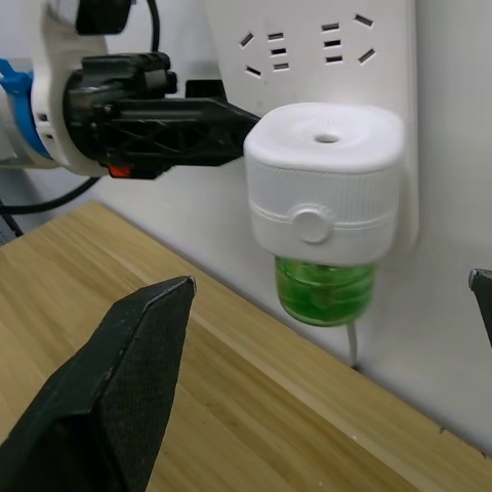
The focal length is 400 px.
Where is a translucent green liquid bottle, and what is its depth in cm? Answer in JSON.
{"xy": [328, 290], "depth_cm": 16.0}
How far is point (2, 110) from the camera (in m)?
0.21
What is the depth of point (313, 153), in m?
0.13
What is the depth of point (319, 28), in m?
0.17
